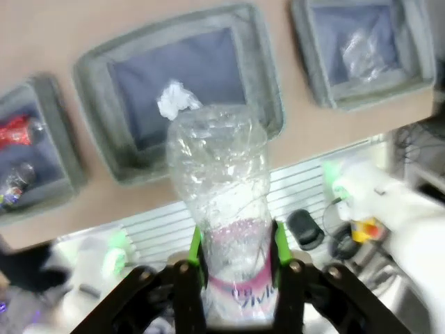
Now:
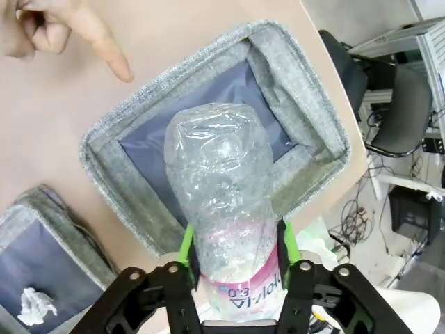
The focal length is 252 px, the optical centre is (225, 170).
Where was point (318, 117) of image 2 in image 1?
[422, 51]
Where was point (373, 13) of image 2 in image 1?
out of view
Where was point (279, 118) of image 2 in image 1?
[396, 44]
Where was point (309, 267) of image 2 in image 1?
on the gripper
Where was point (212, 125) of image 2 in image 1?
moved
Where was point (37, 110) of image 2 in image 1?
out of view
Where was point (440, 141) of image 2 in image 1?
out of view
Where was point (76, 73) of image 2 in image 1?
out of view
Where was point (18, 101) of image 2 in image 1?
out of view
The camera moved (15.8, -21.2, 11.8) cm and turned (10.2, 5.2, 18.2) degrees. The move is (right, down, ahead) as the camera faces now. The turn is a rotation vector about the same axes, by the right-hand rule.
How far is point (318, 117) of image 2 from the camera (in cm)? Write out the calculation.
Match in image 1: (422, 51)
Lens distortion: too large to triangulate
Estimated depth ≈ 32.1 cm
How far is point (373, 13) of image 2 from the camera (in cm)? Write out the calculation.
Match in image 1: out of view, so can't triangulate
Estimated depth ≈ 146.5 cm
